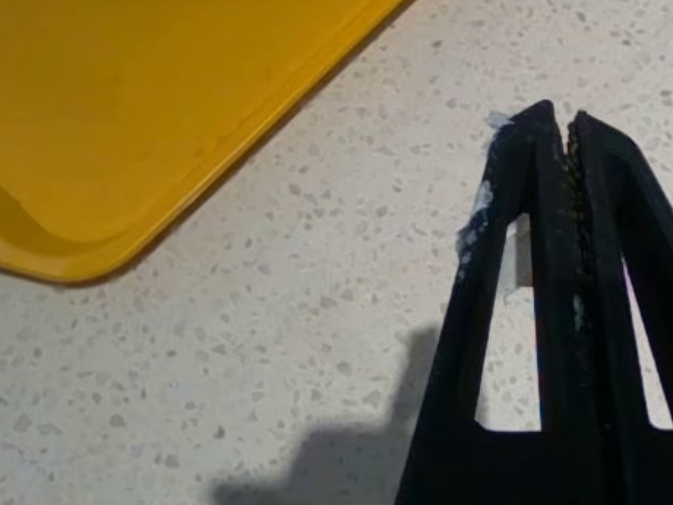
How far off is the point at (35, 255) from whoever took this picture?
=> 30.7 cm
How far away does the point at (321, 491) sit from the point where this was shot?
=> 28.3 cm
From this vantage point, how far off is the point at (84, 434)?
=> 29.9 cm
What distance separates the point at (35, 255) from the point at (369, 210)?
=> 10.3 cm
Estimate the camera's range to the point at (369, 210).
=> 30.8 cm
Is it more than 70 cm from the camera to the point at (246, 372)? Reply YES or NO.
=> NO
